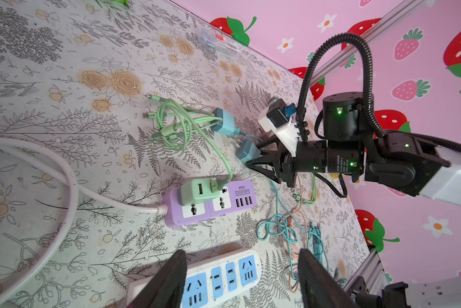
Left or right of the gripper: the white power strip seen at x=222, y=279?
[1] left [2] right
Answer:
1
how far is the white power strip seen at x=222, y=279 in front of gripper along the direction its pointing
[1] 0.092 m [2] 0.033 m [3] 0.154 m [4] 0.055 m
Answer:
1
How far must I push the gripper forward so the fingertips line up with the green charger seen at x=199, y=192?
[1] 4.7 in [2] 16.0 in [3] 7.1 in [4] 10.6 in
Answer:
1
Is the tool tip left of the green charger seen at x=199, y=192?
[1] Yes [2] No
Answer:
2
